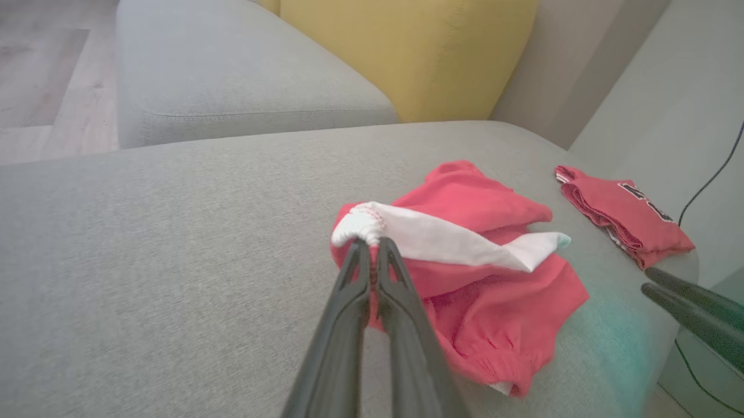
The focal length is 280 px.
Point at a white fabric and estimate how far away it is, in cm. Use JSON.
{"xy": [432, 240], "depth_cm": 12.6}
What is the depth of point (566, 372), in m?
0.232
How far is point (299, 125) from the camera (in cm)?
56.2
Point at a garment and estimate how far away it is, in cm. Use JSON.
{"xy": [644, 231], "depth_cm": 38.3}
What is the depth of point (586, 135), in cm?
89.9
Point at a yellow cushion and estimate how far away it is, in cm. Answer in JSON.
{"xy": [435, 48], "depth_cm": 64.2}
